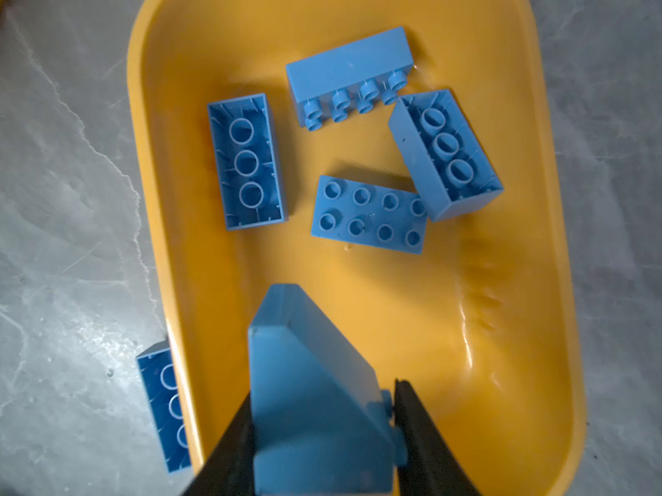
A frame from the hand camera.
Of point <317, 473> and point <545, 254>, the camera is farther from point <545, 254>.
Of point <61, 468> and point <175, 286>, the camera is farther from point <61, 468>.
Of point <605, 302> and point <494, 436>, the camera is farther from point <605, 302>.
